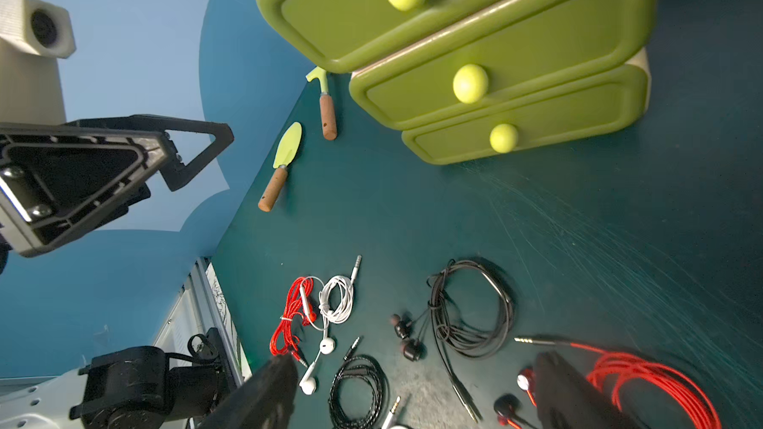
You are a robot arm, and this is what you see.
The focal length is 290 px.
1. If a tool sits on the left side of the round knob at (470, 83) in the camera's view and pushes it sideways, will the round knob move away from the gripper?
Yes.
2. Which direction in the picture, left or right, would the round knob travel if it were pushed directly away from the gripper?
Right.
